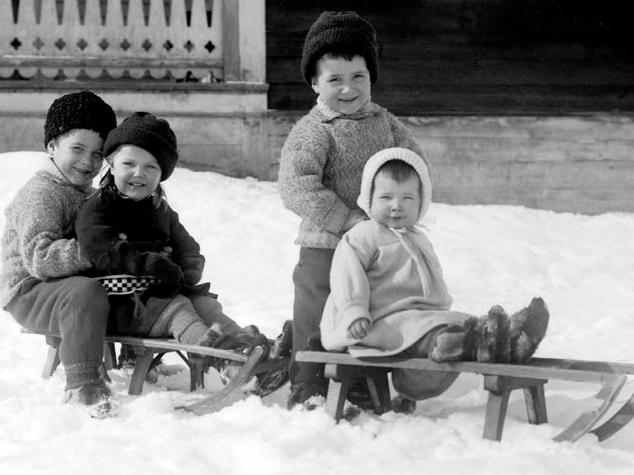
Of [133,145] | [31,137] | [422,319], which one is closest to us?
[422,319]

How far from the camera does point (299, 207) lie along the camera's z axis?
3.88 metres

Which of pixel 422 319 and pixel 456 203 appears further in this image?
pixel 456 203

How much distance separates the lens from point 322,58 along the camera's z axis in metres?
3.99

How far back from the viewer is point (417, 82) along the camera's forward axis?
33.2ft

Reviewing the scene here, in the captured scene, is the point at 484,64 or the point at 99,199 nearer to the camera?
the point at 99,199

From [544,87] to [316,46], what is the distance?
22.4 ft

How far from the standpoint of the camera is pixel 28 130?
8.89 metres

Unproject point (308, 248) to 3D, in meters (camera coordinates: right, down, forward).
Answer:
(-0.03, 0.04, 3.97)

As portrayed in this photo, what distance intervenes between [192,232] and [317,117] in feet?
12.1

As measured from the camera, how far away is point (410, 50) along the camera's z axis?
33.2ft

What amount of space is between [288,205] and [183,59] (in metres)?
5.44

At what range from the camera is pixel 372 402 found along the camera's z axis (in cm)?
383

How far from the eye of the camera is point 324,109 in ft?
13.1

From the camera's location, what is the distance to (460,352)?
331cm

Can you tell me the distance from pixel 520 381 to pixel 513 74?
7.32 m

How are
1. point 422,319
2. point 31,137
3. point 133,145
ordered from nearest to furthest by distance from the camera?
1. point 422,319
2. point 133,145
3. point 31,137

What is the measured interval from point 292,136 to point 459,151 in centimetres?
535

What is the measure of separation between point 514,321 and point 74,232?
1.95 m

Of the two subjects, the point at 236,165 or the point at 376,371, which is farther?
the point at 236,165

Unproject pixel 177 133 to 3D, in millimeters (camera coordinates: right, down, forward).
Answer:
(-1239, -924, 8985)

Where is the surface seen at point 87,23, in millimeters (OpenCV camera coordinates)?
(-2070, -1928, 9095)

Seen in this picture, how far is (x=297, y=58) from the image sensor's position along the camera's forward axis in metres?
9.88
